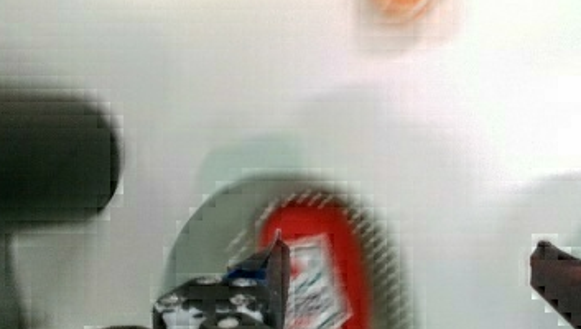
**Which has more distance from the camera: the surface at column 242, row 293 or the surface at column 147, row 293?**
the surface at column 147, row 293

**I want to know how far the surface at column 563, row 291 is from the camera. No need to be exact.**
approximately 15 centimetres

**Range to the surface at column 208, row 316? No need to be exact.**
approximately 11 centimetres

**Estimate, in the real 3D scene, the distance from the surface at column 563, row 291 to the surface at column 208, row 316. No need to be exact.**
approximately 11 centimetres

